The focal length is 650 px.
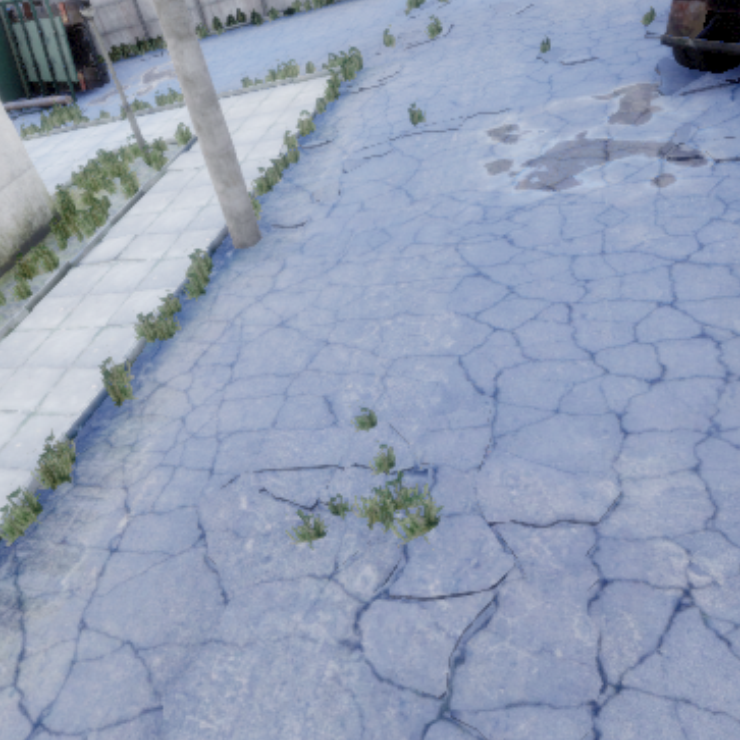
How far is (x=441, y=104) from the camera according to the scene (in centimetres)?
1410

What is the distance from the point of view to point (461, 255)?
9.28 m

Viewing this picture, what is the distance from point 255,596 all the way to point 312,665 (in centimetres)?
85

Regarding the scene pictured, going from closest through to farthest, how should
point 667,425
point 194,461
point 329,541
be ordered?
point 329,541 → point 667,425 → point 194,461

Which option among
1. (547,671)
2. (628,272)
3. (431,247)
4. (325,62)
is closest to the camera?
(547,671)

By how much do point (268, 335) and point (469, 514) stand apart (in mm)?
4034

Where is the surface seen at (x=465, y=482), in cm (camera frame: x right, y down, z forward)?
(83, 104, 609)

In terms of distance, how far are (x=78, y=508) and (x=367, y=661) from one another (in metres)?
3.75

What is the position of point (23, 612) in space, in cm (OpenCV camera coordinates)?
(-335, 234, 567)

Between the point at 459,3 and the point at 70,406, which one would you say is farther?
the point at 459,3

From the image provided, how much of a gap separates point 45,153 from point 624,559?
19.7 meters

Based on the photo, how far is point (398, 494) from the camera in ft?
18.9

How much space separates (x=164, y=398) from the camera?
26.3 feet

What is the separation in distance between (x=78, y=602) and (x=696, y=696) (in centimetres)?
498

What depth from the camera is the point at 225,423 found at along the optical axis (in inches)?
291

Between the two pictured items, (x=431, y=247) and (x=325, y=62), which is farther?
(x=325, y=62)

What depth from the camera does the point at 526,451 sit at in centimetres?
628

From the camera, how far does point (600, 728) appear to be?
4.28 m

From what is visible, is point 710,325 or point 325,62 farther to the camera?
point 325,62

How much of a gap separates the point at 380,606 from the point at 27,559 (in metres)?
3.79

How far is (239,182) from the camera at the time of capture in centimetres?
1033

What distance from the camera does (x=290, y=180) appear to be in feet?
42.0

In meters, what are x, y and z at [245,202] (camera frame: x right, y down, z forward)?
(-2.05, -2.64, 10.53)
